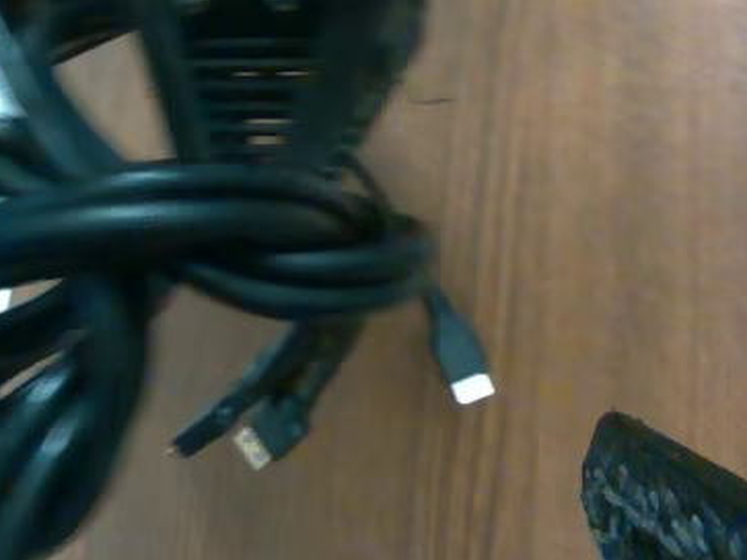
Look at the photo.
<question>can u tell if the small plug @ (455,342) is left or right of gripper</question>
<answer>right</answer>
<question>Would the gripper still be short of the small plug @ (455,342) after advancing 5 inches in the direction it points? Reply YES or NO.</question>
<answer>YES</answer>
